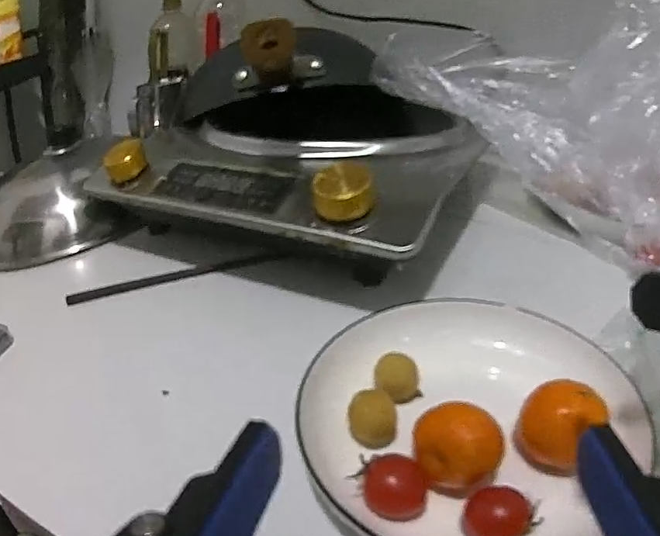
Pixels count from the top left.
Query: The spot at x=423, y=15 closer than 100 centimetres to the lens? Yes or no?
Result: Yes.
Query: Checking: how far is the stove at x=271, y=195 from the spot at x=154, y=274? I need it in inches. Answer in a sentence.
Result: The stove at x=271, y=195 and the spot at x=154, y=274 are 5.1 inches apart.
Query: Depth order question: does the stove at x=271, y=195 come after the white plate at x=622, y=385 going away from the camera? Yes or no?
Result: Yes.
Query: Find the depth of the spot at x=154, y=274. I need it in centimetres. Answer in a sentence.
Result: The spot at x=154, y=274 has a depth from the camera of 38.4 centimetres.
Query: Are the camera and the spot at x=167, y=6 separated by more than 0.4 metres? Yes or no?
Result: Yes.
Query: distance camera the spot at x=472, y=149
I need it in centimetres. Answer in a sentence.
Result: From where the picture was taken, the spot at x=472, y=149 is about 41.8 centimetres away.
